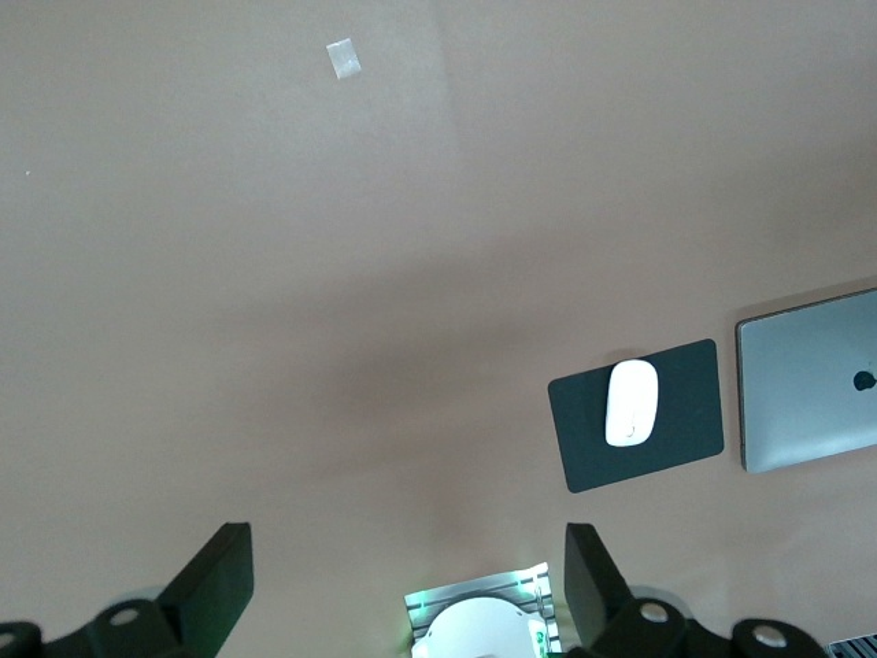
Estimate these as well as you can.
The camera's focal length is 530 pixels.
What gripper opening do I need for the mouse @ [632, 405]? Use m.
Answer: 0.06 m
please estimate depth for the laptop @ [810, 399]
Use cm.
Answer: 65 cm
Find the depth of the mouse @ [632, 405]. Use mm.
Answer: 622 mm
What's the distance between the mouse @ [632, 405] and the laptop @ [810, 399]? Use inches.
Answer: 9 in
